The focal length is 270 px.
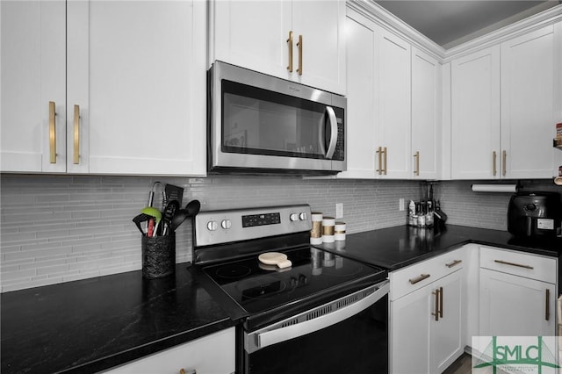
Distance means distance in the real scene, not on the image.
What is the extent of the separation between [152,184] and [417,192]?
2.32 m

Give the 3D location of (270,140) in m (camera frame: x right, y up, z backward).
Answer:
(-0.05, 0.21, -1.20)

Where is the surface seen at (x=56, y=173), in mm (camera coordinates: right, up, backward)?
(-677, 41, -803)

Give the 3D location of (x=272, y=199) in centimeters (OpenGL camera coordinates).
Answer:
(-5, -8, -162)

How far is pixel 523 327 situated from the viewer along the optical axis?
5.45 feet

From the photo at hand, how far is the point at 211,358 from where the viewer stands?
2.55 ft

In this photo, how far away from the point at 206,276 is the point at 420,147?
1808 mm

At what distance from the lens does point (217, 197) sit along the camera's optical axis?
1.42 metres

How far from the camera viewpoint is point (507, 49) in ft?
6.34

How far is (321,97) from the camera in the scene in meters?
1.38

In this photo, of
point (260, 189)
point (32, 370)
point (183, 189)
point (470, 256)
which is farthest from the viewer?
point (470, 256)

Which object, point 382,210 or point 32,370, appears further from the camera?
point 382,210

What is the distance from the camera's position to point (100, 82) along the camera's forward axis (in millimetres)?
870

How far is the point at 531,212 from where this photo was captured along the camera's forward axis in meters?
1.82

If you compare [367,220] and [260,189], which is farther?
[367,220]

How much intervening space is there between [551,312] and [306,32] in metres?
2.12

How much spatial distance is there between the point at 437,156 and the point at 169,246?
2.16 meters

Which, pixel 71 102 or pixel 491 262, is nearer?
pixel 71 102

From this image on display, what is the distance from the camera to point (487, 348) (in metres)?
1.83

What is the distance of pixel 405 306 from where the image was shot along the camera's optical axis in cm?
138

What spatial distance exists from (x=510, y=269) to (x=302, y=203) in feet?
4.54

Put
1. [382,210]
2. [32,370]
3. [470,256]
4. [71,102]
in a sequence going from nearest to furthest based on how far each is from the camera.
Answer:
[32,370], [71,102], [470,256], [382,210]

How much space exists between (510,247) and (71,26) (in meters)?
2.43
